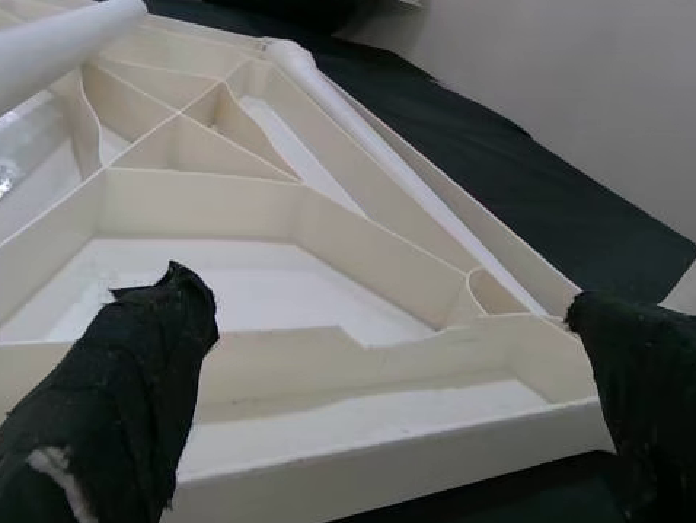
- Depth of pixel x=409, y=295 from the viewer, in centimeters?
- 26.7 centimeters
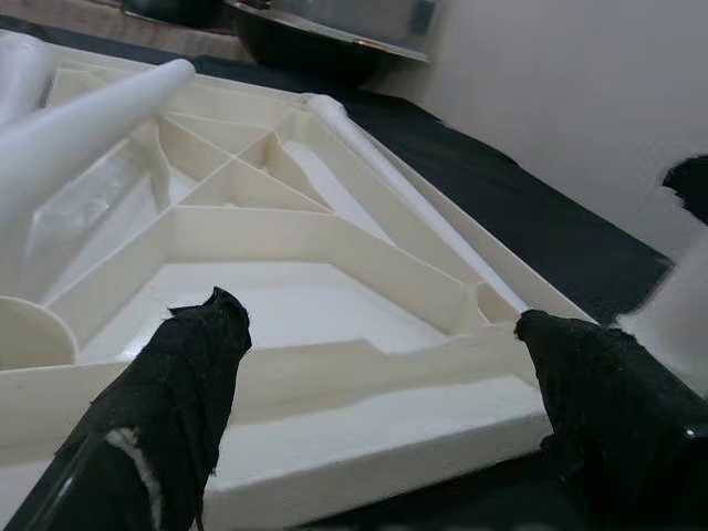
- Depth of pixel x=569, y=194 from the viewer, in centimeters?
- 69.4 centimeters
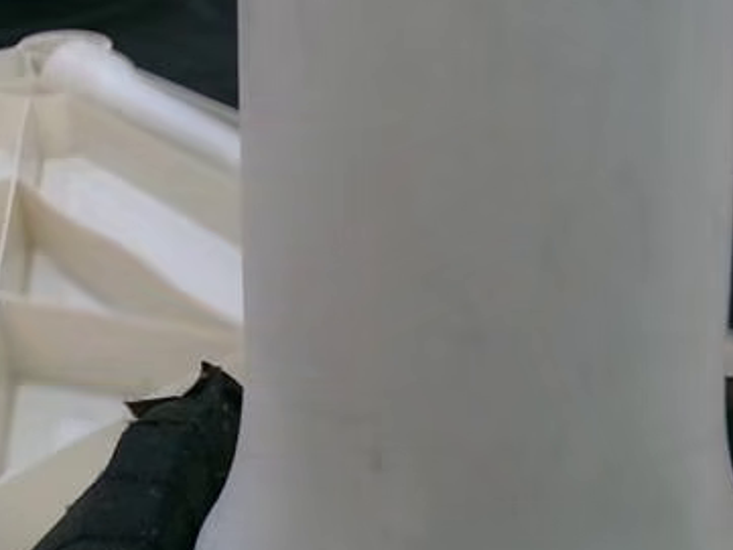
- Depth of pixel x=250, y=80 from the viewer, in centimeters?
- 6.3 centimeters
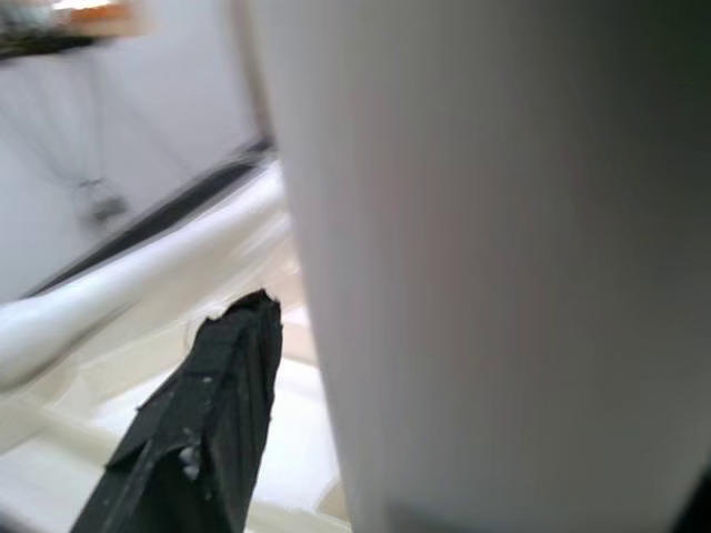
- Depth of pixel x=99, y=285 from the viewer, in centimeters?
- 28.0 centimeters
